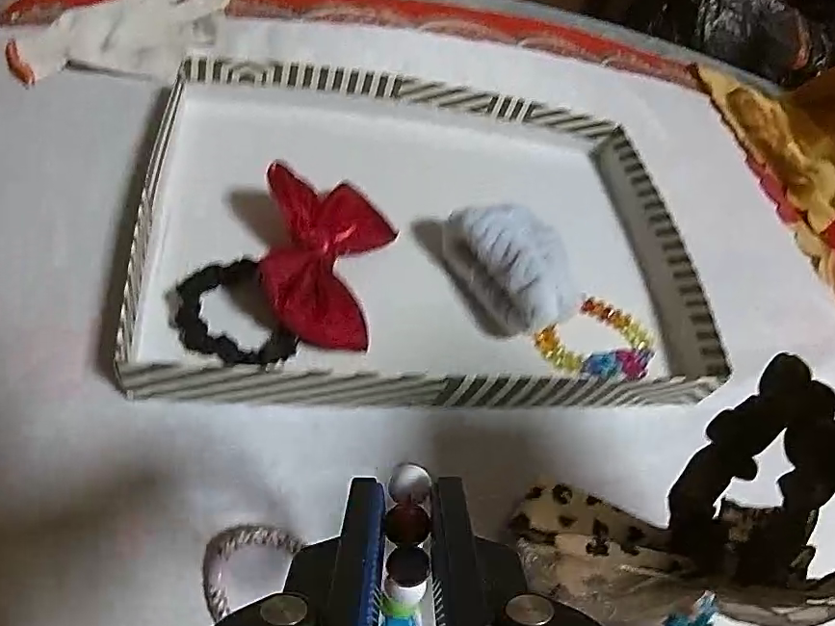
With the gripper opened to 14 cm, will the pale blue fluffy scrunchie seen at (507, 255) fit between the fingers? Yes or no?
Yes
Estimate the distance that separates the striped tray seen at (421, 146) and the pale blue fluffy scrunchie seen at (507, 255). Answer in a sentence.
Measured in 3D, the distance from the striped tray seen at (421, 146) to the pale blue fluffy scrunchie seen at (507, 255) is 13.0 cm.
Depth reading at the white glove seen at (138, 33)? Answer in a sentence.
Judging by eye, the white glove seen at (138, 33) is 38.7 cm from the camera.
